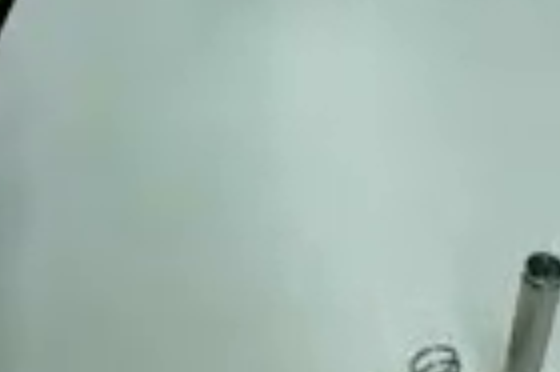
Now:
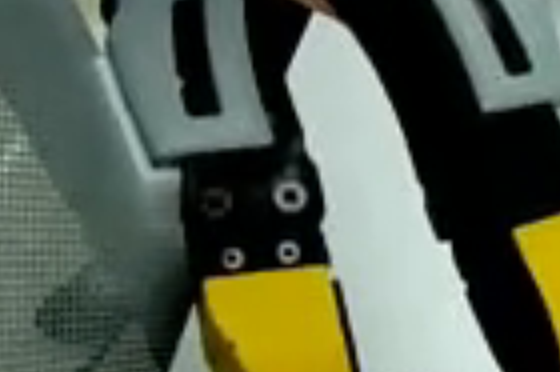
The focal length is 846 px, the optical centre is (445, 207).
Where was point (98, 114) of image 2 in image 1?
out of view
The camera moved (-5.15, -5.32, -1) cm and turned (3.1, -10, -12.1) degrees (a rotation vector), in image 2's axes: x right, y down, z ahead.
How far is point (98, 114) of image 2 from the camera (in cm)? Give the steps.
In image 1: out of view, so can't triangulate
Estimated depth ~ 31.4 cm
